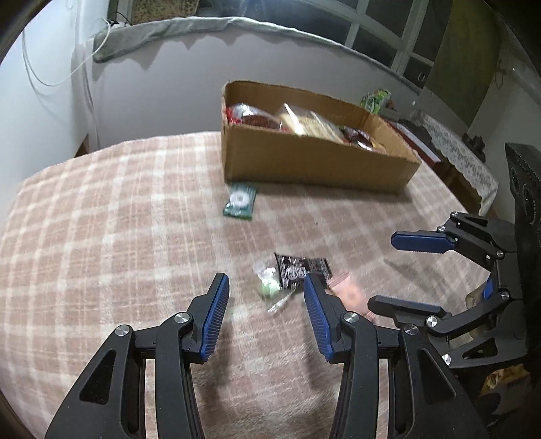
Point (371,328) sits 0.066 meters from the camera.
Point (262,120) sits 0.185 meters from the camera.
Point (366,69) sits 0.631 meters from the camera.
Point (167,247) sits 0.150 meters from the camera.
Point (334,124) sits 0.328 meters from the camera.
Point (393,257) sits 0.187 meters from the camera.
